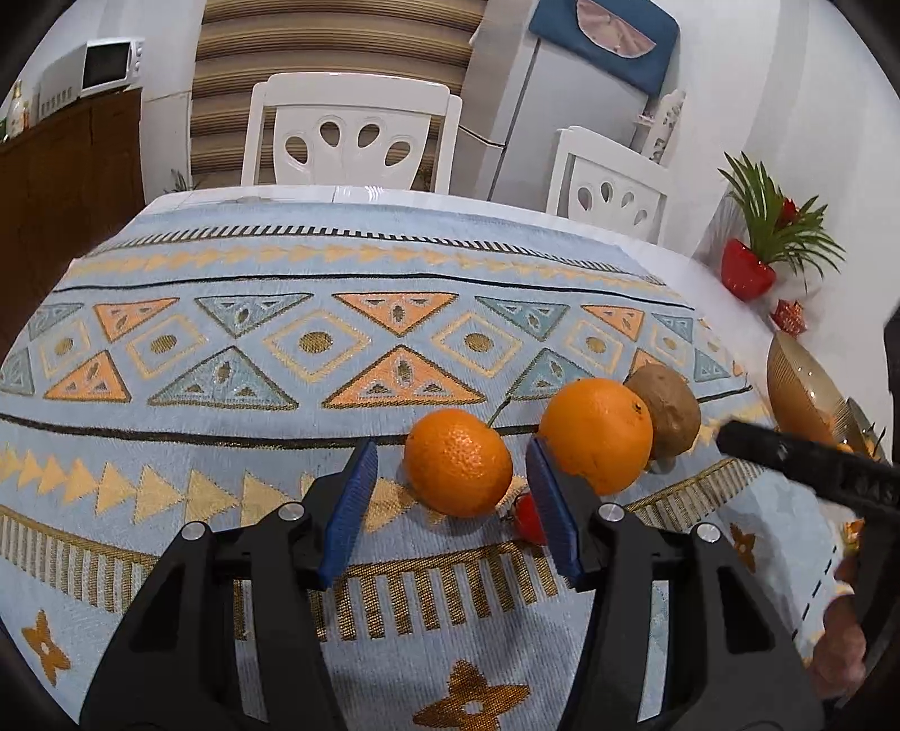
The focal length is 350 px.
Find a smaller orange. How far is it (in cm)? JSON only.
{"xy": [457, 463], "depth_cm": 12.3}
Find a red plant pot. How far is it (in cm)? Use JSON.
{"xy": [738, 260], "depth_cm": 56.2}
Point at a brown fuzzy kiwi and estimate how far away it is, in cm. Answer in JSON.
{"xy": [673, 407], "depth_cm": 16.6}
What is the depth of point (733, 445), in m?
0.12
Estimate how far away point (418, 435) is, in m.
0.13
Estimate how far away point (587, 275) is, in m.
0.33
